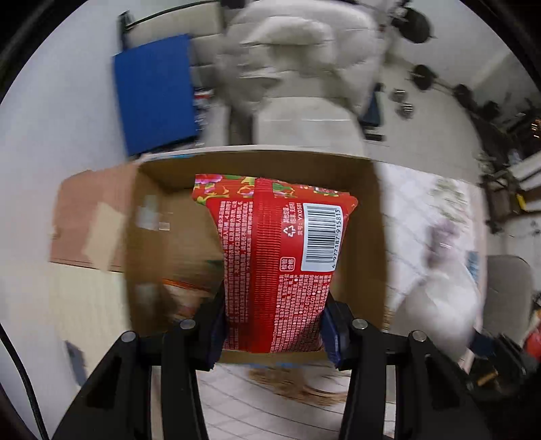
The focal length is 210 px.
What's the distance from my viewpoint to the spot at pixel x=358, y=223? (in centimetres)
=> 30.4
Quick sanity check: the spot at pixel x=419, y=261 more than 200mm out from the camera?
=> yes
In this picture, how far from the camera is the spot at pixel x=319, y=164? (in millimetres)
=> 252
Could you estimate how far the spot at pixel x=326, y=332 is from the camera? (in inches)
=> 3.4
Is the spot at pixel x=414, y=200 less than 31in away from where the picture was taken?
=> yes
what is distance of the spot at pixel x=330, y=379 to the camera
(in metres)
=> 0.302
